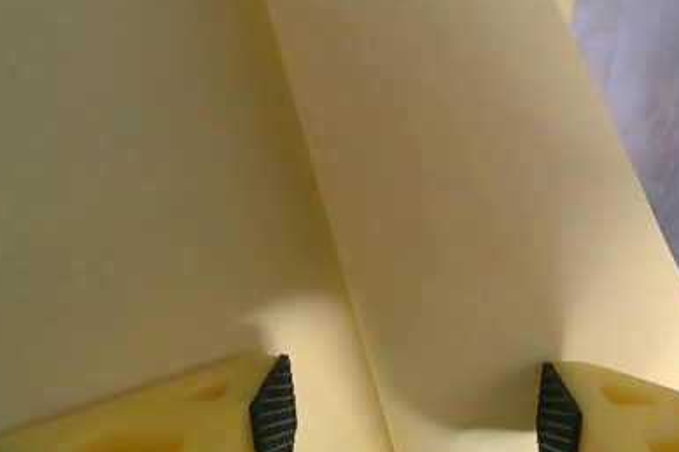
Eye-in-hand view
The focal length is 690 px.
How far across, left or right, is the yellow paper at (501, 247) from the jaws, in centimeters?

Taken left-right from the claw, the yellow paper at (501, 247) is located 1.3 centimeters to the right.

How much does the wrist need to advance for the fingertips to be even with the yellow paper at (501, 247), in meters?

The approach depth from the fingertips to the yellow paper at (501, 247) is about 0.016 meters.

